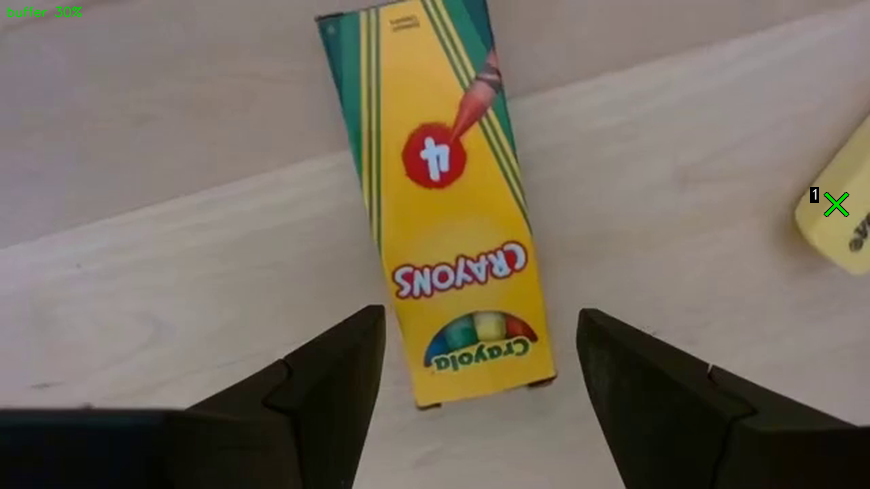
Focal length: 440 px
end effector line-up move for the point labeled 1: right by 9 cm / up by 3 cm
